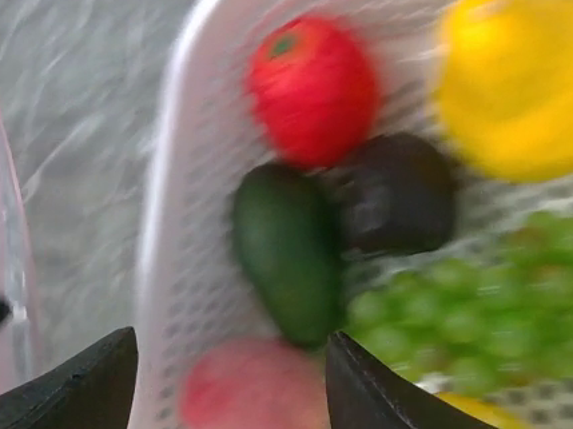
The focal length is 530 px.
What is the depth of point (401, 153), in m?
0.23
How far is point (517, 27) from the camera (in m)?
0.17
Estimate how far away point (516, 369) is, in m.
0.22
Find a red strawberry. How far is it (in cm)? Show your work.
Position in the image: (314, 86)
Edge pixels: (277, 29), (351, 149)
Size in the image = sqrt((351 - 277)**2 + (149 - 29)**2) = 141 px
True size ~ 6.4 cm
Depth = focal length * true size / size in the image = 530 * 6.4 / 141 = 24.1 cm
